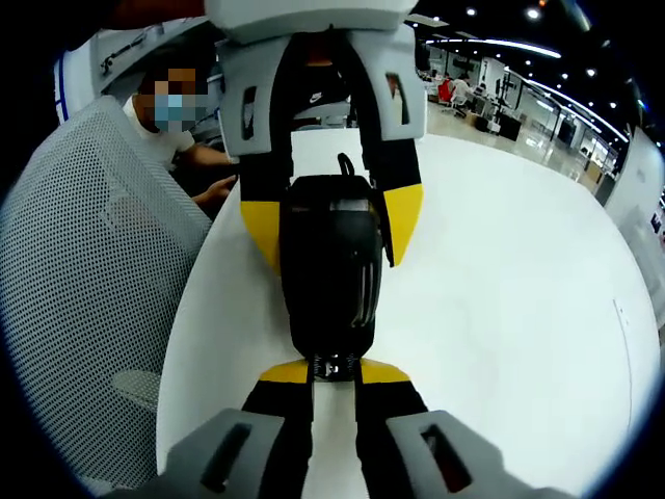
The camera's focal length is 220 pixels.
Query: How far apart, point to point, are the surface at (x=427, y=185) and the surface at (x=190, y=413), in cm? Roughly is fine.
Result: approx. 33 centimeters
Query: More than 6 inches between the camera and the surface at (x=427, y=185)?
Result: yes
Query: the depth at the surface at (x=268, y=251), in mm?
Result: approx. 112 millimeters
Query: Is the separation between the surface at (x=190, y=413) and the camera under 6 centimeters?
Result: no
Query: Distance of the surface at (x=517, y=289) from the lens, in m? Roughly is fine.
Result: approx. 0.15 meters
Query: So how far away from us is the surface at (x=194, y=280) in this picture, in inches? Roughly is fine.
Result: approx. 6 inches
